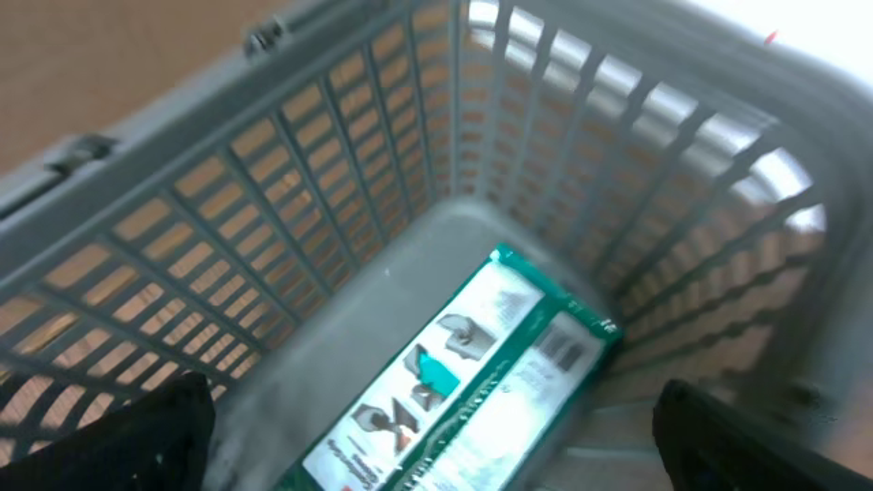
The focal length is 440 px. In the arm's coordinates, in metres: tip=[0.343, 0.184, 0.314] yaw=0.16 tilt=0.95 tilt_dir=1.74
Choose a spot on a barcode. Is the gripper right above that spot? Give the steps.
Barcode: pixel (555, 343)
Spot straight below the gripper: (442, 462)
Gap right in the image ≈ 0.098 m
Gap up in the image ≈ 0.096 m
Image right, in the arm's axes = (cos(yaw), sin(yaw)) = (cos(0.16), sin(0.16)) = (0.987, 0.159)
Image up, in the arm's axes = (-sin(yaw), cos(yaw)) = (-0.159, 0.987)
Move = gap right × image right + gap up × image up = 0.098 × (0.987, 0.159) + 0.096 × (-0.159, 0.987) = (0.081, 0.110) m
Target = tip + move = (0.343, 0.184) + (0.081, 0.110) = (0.424, 0.294) m
Distance to move = √(0.081² + 0.110²) = 0.137 m
Lined up (within 0.02 m)? 0.137 ≥ 0.02, so no
